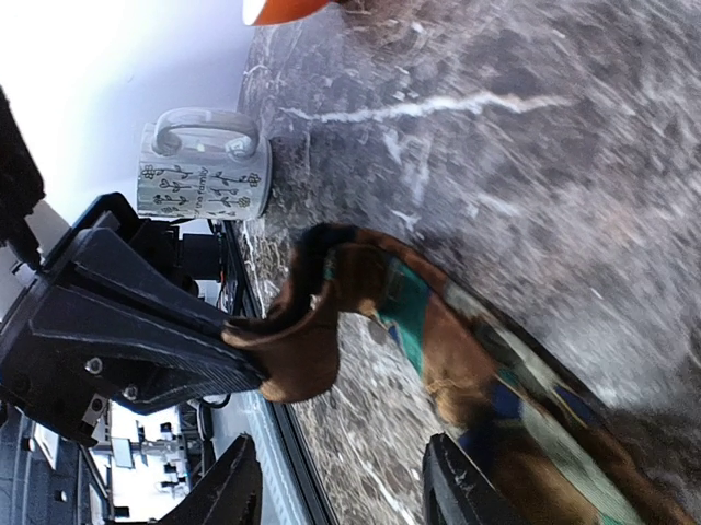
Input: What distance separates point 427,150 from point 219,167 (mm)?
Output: 214
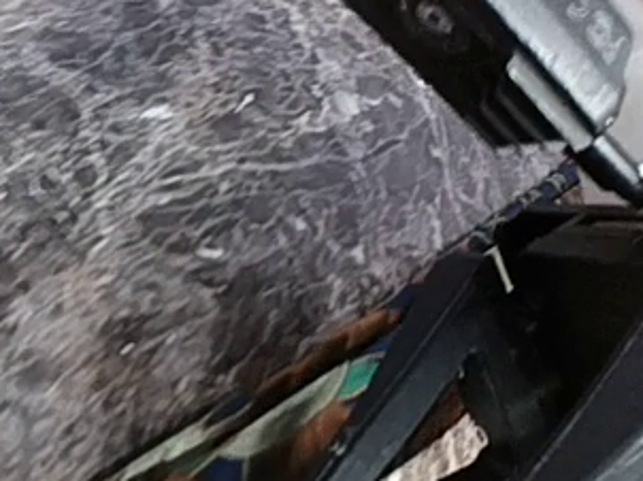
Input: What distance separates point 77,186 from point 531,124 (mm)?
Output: 107
